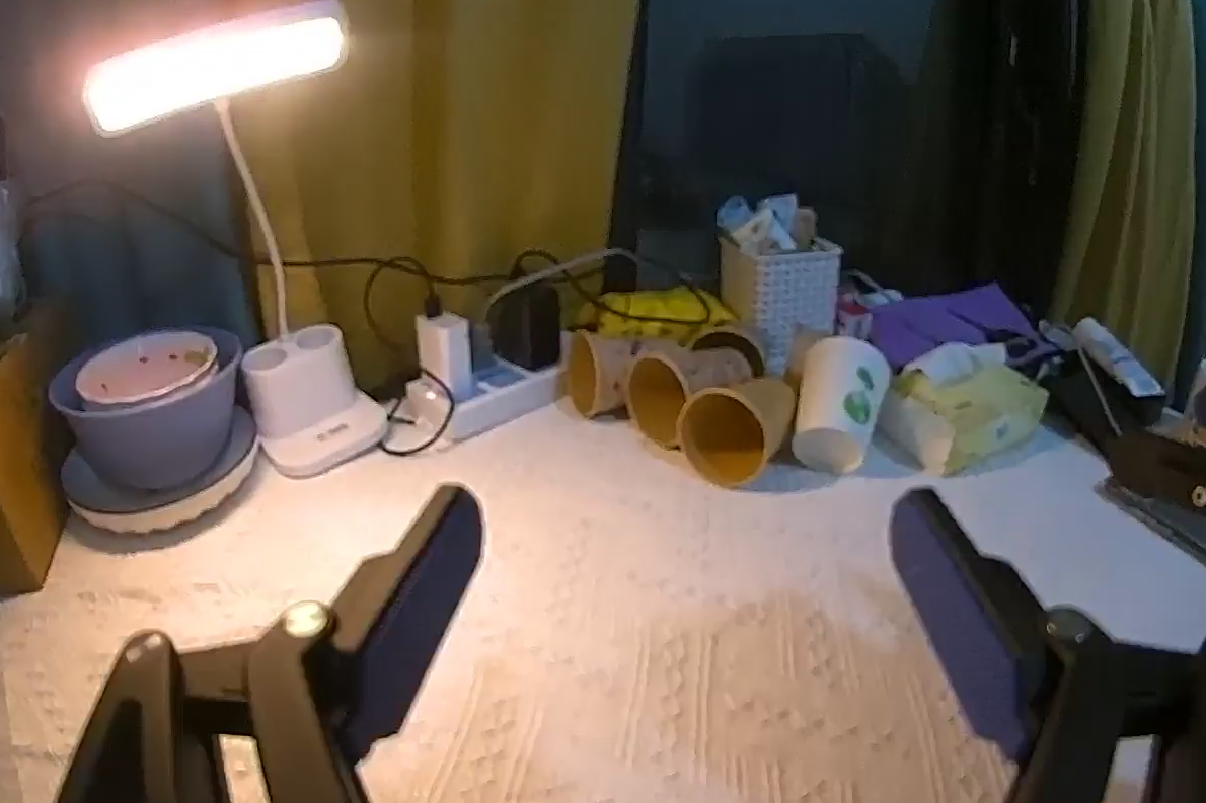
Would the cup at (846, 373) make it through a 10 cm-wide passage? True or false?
True.
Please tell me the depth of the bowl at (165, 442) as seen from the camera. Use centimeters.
29.5 cm.
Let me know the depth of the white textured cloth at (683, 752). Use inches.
8.9 in.
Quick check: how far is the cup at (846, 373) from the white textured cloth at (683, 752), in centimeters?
28.8 cm.
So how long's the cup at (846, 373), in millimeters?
101 mm.
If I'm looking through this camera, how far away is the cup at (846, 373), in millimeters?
438 mm.
